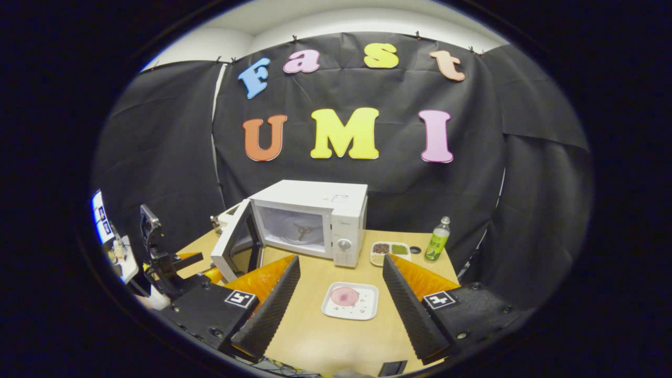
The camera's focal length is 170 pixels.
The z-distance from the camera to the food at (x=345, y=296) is forty-one centimetres.
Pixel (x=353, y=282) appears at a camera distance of forty-seven centimetres.
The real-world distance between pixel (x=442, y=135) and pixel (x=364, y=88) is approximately forty-nine centimetres.
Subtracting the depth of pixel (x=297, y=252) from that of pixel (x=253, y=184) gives thirty-seven centimetres.
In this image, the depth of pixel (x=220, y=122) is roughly ninety-two centimetres.
